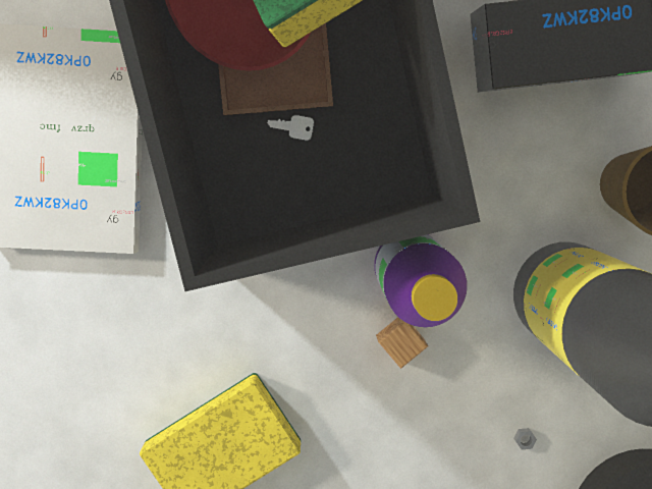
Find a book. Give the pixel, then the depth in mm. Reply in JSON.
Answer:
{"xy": [59, 141], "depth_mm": 763}

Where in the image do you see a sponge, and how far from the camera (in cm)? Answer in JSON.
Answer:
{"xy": [223, 441], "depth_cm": 78.4}

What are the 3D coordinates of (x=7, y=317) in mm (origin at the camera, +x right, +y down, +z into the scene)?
(-264, 60, 798)

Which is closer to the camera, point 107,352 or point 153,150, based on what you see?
point 153,150

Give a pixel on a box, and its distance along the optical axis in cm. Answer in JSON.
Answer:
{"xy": [561, 42], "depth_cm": 71.4}

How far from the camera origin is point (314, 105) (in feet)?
2.495

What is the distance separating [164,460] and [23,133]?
0.942ft

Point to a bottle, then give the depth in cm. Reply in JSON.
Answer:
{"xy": [421, 280], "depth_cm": 64.1}

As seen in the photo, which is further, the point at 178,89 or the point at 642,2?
the point at 178,89

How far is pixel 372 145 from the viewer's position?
78.4 centimetres

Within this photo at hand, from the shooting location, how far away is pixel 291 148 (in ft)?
2.568

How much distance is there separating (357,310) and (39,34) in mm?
338

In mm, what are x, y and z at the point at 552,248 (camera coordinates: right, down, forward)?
(188, 3, 782)

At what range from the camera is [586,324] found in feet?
1.975

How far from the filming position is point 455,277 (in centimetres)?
66.9

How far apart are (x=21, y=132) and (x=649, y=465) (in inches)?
22.91

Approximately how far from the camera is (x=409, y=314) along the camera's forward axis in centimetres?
67.4

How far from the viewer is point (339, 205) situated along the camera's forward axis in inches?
31.07

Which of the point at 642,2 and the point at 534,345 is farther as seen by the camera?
the point at 534,345

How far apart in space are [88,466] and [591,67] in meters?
0.527

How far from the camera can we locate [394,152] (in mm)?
785
